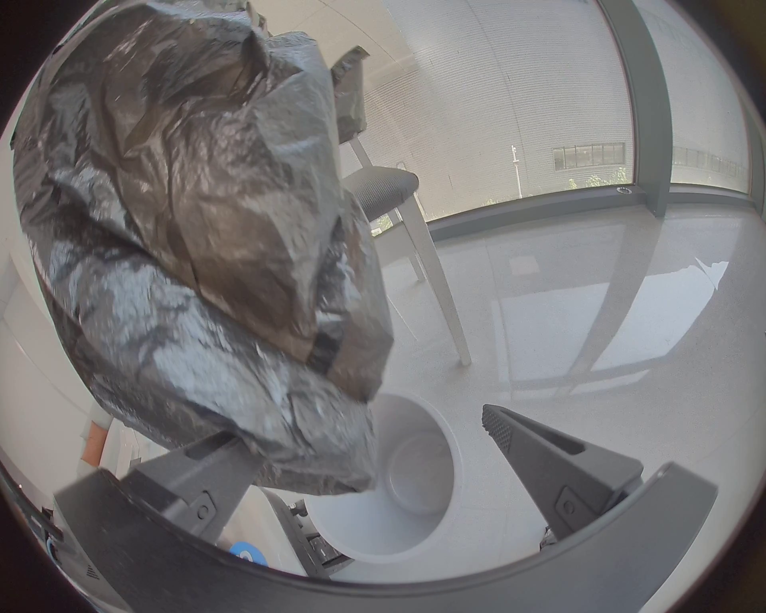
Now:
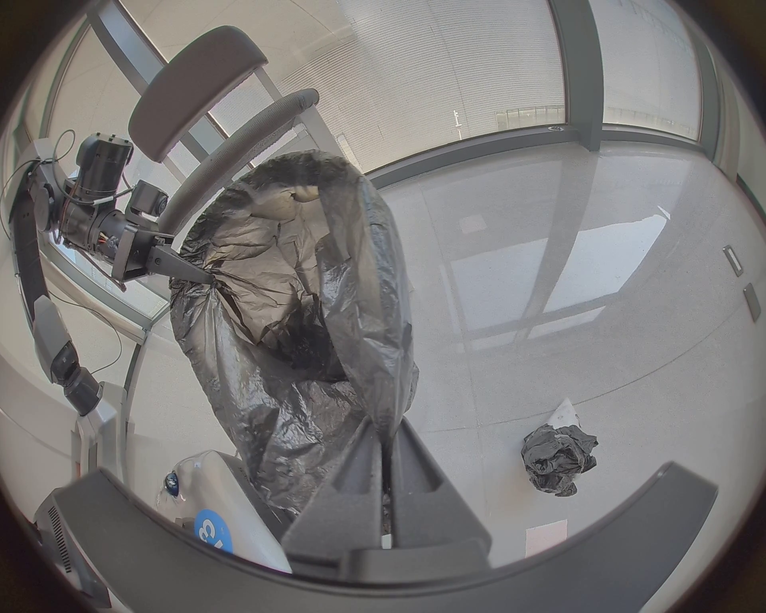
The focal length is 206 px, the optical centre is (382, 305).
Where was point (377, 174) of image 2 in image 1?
[444, 223]
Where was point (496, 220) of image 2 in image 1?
[561, 298]
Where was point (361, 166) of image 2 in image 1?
[426, 214]
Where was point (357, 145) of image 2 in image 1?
[425, 193]
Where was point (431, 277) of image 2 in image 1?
[490, 353]
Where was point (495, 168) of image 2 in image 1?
[562, 232]
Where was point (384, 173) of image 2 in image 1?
[451, 223]
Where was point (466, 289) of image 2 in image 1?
[523, 373]
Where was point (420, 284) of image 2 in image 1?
[478, 358]
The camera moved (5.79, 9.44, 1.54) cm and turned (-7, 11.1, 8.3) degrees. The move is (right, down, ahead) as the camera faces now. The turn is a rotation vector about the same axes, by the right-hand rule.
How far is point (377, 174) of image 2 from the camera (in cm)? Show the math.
Match in image 1: (444, 223)
Lens distortion: too large to triangulate
Depth by eye ≈ 78.8 cm
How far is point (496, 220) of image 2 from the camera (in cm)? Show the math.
Match in image 1: (561, 298)
Lens distortion: too large to triangulate
Depth by eye ≈ 50.6 cm
